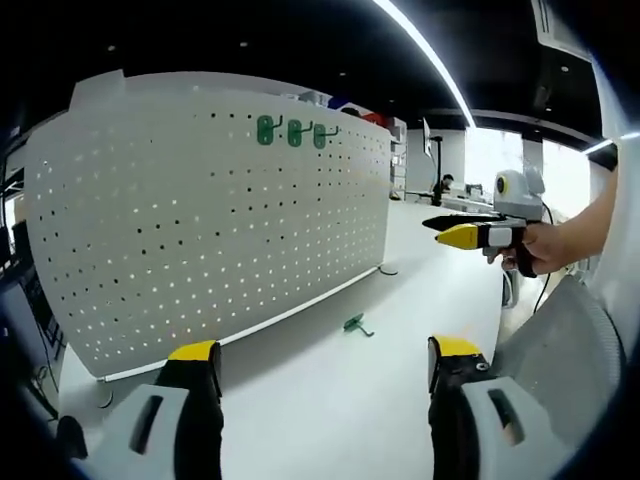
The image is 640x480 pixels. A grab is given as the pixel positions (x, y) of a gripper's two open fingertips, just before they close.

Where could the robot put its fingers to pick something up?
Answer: [[348, 315], [365, 329]]

